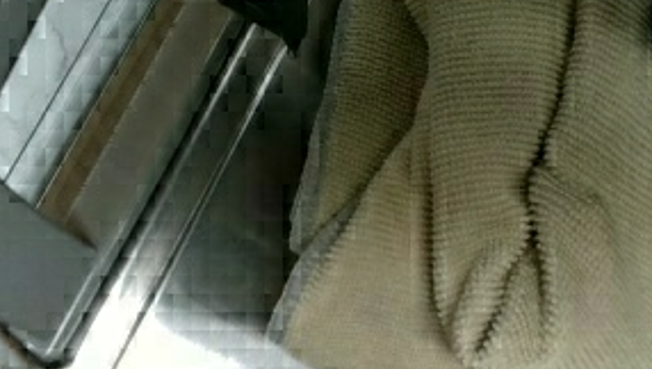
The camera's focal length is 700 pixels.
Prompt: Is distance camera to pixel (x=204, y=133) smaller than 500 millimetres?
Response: yes

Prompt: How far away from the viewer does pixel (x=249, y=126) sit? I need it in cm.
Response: Depth: 19.9 centimetres.

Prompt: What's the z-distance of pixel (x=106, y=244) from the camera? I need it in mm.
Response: It's roughly 187 millimetres from the lens.

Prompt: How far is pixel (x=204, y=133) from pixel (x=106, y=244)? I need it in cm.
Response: It's about 4.0 centimetres.

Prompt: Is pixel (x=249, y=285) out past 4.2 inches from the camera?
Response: yes

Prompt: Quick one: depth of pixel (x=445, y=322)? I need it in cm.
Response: Its depth is about 15.8 centimetres.

